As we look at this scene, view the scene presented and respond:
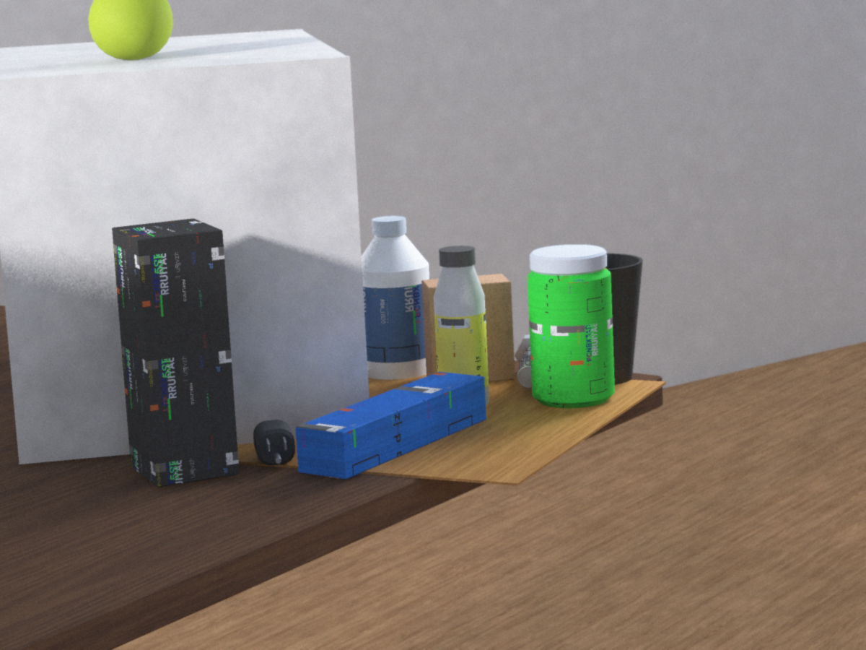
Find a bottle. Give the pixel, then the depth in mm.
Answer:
[460, 315], 1885 mm

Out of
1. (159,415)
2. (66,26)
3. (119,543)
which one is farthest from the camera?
(66,26)

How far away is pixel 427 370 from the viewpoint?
201.3 cm

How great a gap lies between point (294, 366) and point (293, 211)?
0.125 meters

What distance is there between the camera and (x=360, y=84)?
5038mm

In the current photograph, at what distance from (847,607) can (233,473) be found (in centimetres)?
248.4

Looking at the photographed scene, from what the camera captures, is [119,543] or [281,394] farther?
[281,394]

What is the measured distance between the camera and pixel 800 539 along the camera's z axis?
4424 millimetres

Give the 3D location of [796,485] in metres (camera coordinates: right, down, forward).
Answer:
(0.761, 0.336, 4.786)

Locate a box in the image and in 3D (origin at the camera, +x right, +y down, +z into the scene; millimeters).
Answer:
(390,425), at (-33, 76, 1747)

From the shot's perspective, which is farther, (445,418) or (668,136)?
(668,136)

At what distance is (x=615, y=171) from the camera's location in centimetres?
549.9

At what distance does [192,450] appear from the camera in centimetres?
171.6

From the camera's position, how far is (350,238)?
1808mm

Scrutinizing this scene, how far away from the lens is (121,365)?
5.891 ft

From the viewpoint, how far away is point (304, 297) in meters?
1.810

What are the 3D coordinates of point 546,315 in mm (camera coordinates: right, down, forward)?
(93, -7, 1870)

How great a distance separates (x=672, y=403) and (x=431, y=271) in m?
0.731

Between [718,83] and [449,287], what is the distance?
12.708 ft
